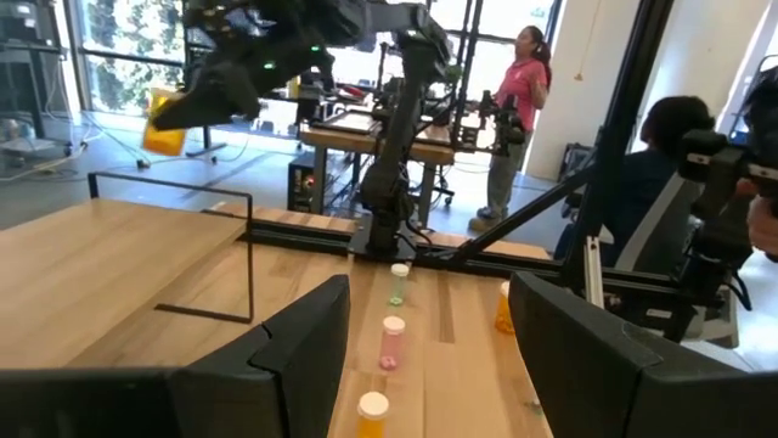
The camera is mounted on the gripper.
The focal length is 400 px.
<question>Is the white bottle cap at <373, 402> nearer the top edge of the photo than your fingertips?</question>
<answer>No.</answer>
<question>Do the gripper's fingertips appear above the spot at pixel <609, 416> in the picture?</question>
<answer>Yes.</answer>
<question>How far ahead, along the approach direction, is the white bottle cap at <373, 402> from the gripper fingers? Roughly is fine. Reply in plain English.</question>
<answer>The along-axis distance from the fingertips to the white bottle cap at <373, 402> works out to 7 in.</answer>
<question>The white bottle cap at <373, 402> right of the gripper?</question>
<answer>no</answer>
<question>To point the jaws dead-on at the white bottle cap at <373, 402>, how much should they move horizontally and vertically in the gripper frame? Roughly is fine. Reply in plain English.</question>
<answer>To center the white bottle cap at <373, 402> on the tool axis, the gripper moves 1 in to the left and 8 in down.</answer>
